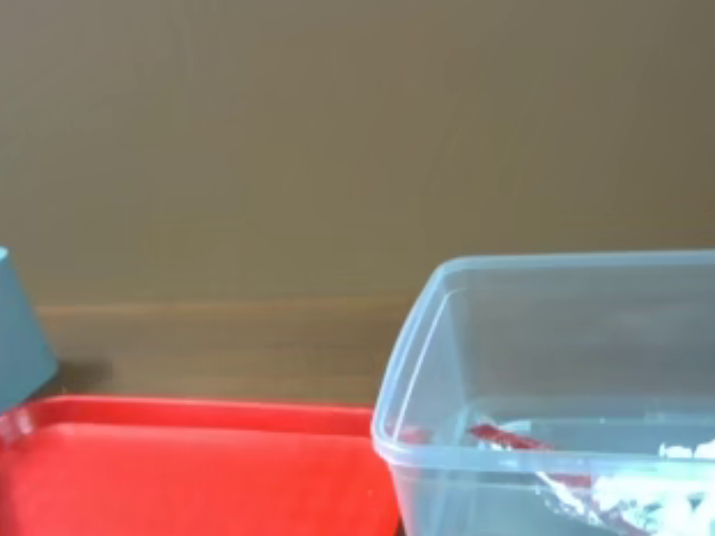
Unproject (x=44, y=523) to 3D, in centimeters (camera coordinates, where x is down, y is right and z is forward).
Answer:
(14.0, -17.0, 40.9)

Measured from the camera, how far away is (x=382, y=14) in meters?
0.553

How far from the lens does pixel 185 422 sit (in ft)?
1.577

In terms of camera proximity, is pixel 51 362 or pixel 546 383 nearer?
pixel 546 383

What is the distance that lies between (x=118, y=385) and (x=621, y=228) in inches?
15.73

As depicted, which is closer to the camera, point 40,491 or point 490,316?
point 490,316

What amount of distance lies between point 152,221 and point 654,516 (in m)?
0.524

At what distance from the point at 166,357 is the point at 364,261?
179 mm

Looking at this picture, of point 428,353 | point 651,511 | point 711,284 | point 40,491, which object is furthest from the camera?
point 40,491

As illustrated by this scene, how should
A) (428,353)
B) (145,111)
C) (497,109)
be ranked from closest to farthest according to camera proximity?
1. (428,353)
2. (497,109)
3. (145,111)

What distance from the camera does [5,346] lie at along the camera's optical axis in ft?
1.776

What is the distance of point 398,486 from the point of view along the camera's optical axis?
26.6 cm

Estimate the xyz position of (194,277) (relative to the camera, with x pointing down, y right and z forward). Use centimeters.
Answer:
(0.9, -14.5, 68.0)

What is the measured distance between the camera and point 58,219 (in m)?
0.689

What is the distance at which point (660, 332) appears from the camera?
1.284 ft

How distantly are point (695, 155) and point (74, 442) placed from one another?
0.476m

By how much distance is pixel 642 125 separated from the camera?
54.1 centimetres

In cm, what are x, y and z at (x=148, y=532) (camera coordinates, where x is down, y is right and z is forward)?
(13.9, -10.9, 38.9)

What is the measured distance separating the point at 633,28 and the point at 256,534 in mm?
413

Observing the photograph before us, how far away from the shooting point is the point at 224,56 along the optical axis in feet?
1.942

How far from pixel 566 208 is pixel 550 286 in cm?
20.1

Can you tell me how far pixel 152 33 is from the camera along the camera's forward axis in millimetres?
597

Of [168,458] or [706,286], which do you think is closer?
[706,286]
